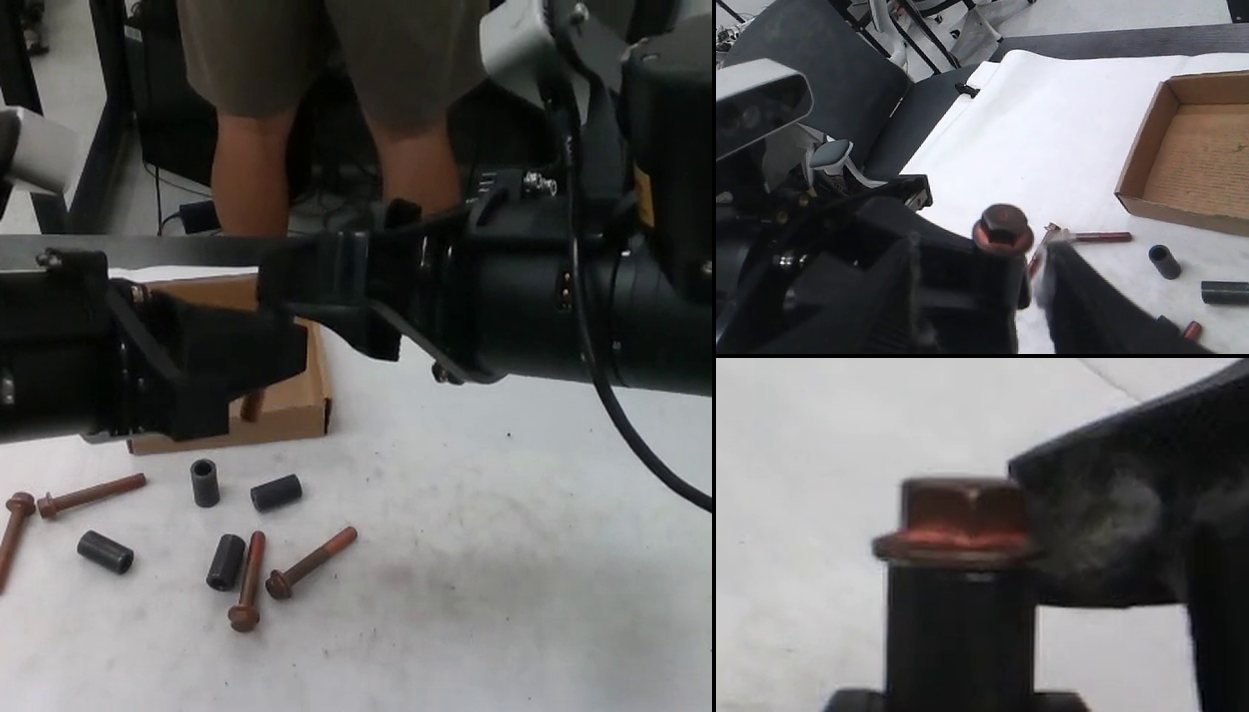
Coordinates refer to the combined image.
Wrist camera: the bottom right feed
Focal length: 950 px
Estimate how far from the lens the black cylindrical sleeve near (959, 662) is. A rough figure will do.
Looks like 10cm.
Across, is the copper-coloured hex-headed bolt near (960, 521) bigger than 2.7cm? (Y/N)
N
